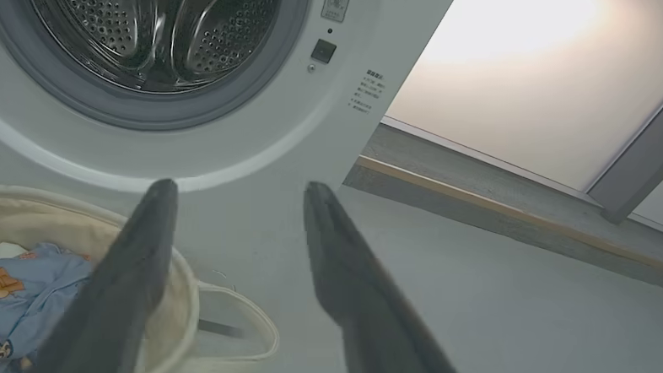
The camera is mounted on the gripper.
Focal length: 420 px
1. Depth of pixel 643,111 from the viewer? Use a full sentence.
Measured from the camera, pixel 643,111 is 1.63 m away.
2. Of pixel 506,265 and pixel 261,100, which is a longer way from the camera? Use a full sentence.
In this photo, of pixel 506,265 and pixel 261,100, the more distant one is pixel 506,265.
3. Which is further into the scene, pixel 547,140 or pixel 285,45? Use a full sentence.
Of pixel 547,140 and pixel 285,45, the one farther from the camera is pixel 547,140.
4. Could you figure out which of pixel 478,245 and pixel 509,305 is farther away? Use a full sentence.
Ranking pixel 478,245 and pixel 509,305 by depth, the farther comes out as pixel 478,245.
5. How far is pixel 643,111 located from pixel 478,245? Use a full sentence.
The estimated distance from pixel 478,245 to pixel 643,111 is 0.81 m.
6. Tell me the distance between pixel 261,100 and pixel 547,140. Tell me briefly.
Straight-line distance, pixel 261,100 to pixel 547,140: 1.49 m.
